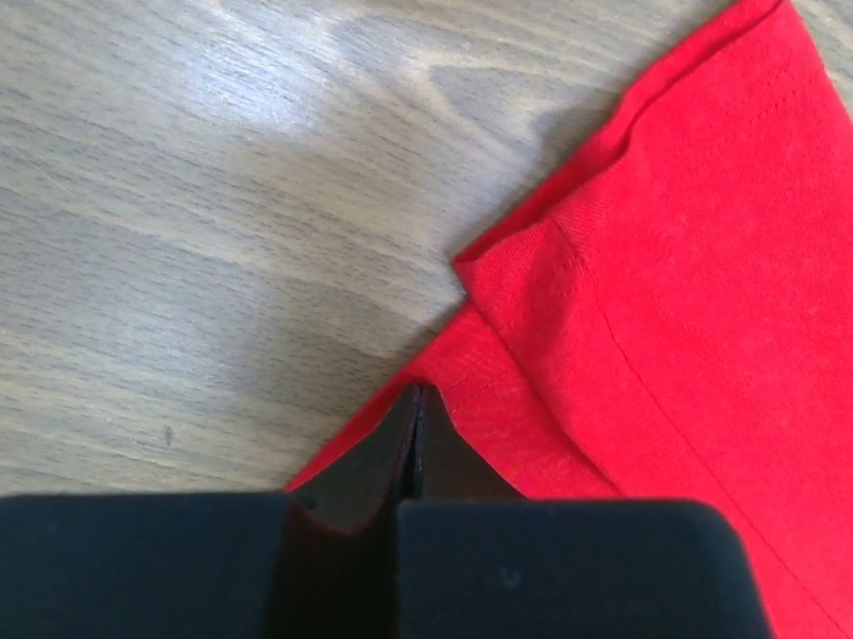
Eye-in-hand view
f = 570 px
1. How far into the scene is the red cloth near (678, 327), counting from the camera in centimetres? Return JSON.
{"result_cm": 16.0}
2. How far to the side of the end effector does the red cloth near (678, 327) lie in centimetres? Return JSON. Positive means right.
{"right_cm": 7.3}
